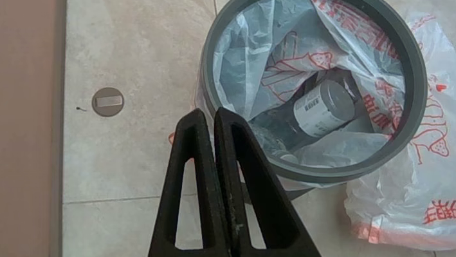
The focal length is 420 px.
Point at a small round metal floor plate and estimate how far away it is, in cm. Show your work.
Location: (108, 102)
Edges: (91, 102), (124, 102)
Size in pixels = 124 - 91 = 33 px
Actual size ≈ 5.9 cm
Depth = focal length × actual size / size in pixels = 420 × 5.9 / 33 = 75.1 cm
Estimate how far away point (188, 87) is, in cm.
79.0
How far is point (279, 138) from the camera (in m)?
0.60
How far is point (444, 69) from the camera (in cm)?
72.4
